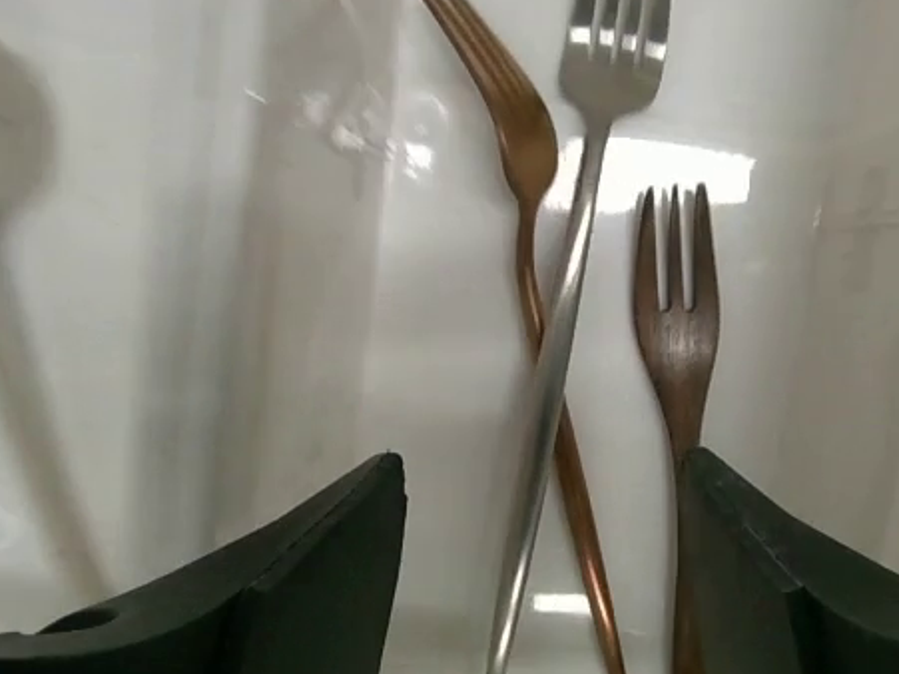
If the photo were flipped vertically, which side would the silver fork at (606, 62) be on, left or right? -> right
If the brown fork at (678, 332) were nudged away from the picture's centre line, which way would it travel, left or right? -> right
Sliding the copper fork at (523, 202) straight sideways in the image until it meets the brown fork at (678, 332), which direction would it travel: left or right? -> right
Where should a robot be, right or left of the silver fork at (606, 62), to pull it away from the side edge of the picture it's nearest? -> left
